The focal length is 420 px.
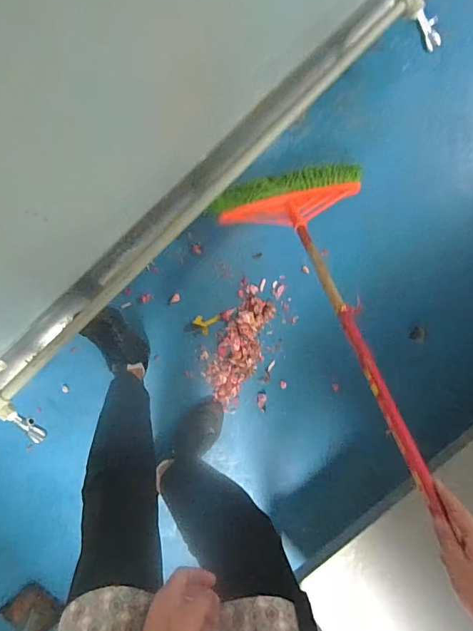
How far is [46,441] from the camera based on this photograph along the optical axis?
43.33 inches

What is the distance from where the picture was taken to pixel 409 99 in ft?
3.750

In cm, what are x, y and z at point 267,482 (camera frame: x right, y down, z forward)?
(8.3, 46.2, 114.7)

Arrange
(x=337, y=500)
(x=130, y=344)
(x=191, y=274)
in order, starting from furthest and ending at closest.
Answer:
(x=337, y=500) → (x=191, y=274) → (x=130, y=344)

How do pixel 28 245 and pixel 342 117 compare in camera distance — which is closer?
pixel 28 245

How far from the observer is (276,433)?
1.151m

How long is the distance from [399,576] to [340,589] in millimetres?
178

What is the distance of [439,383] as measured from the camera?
3.959 ft

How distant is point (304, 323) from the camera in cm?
113.4

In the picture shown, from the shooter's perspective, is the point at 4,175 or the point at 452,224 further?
the point at 452,224

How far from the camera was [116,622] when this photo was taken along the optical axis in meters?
0.475

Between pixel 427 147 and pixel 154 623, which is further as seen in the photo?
pixel 427 147

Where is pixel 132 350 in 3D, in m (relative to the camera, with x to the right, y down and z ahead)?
(-0.243, 0.081, 0.940)

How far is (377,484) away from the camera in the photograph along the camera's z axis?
1.144 metres

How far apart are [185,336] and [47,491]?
594 millimetres

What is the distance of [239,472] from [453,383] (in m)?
0.637

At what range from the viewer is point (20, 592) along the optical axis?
3.592 ft

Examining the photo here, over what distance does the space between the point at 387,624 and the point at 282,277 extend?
105.3 centimetres

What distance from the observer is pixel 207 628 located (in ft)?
1.687

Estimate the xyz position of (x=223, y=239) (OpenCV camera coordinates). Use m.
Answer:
(-0.036, -0.192, 1.051)

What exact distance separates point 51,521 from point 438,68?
1593mm

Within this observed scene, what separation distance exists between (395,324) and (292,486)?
0.564 metres

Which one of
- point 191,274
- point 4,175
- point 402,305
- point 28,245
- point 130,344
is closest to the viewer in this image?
point 4,175
